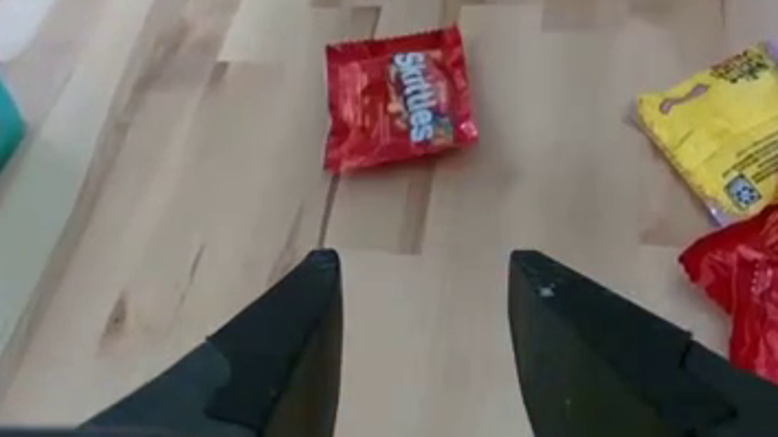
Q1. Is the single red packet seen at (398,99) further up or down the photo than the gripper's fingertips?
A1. up

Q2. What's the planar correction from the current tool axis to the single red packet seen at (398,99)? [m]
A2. right 0.006 and down 0.034

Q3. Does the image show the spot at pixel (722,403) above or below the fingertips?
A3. below

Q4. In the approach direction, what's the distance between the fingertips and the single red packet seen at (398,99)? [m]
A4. 0.228

